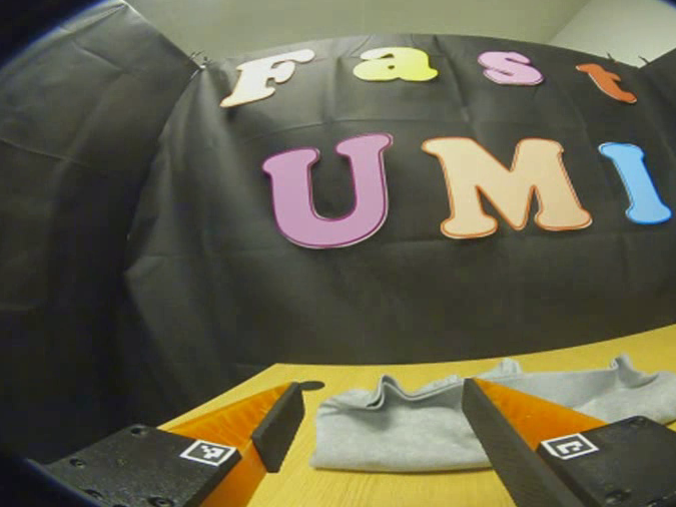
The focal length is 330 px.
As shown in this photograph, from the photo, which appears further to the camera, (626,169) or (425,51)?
(425,51)

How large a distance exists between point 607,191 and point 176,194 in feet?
3.597

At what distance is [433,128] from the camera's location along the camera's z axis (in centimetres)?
69.4

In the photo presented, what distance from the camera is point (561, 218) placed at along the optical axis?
58.2 cm

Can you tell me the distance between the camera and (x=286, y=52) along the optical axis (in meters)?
0.818

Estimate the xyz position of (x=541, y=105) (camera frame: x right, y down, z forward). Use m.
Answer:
(0.532, -0.472, 0.656)

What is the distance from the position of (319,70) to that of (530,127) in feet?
1.981

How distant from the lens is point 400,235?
26.48 inches

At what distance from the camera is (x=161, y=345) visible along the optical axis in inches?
28.31

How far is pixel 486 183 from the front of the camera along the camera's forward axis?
63.9 centimetres

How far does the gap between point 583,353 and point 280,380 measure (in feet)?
2.114

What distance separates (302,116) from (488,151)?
1.550 feet

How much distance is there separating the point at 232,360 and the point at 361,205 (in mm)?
522

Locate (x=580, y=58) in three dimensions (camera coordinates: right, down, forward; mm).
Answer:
(778, -783, 648)

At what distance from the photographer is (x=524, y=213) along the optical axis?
611 millimetres

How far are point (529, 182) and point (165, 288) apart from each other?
0.926m

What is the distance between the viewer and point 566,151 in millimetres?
609

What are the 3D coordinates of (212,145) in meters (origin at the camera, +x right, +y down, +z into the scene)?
(-0.351, -0.334, 0.790)

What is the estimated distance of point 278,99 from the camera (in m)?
0.785

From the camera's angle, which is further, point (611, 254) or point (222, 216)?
point (222, 216)
